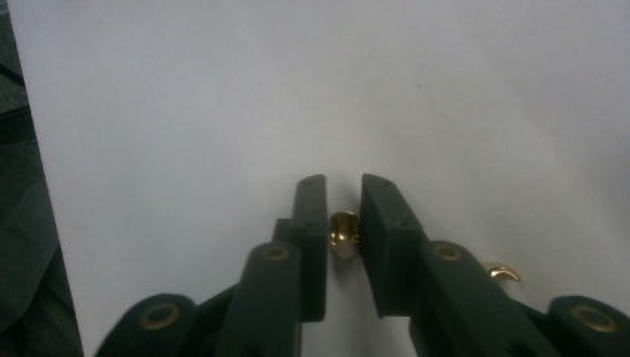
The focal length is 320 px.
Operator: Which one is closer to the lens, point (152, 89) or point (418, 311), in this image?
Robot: point (418, 311)
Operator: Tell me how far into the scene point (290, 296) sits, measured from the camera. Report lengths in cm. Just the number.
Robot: 5.5
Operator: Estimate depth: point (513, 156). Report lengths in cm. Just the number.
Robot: 12.1
